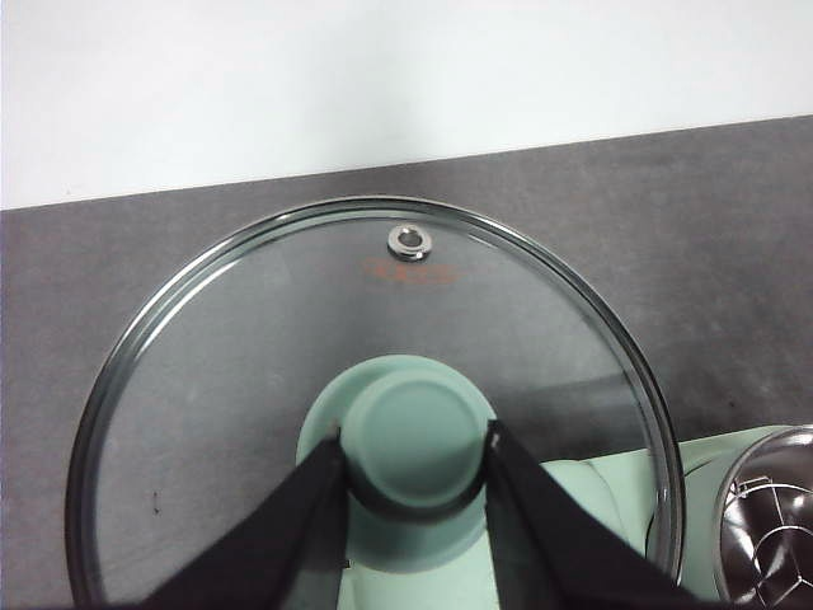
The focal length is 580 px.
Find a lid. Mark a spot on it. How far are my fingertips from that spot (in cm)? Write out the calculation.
Where the fingertips would meet: at (420, 444), depth ≈ 12.3 cm
Lid: at (207, 388), depth ≈ 16.4 cm
Forward = object depth − fingertip depth = 16.4 − 12.3 = 4.1 cm
Right of the fingertips ≈ -6.0 cm
Down from the fingertips ≈ -0.6 cm
Total distance = √(forward² + right² + down²) = √(4.1² + (-6.0)² + (-0.6)²) = 7.3 cm
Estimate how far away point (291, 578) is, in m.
0.072
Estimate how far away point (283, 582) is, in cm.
7.0
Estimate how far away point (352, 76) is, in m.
0.464
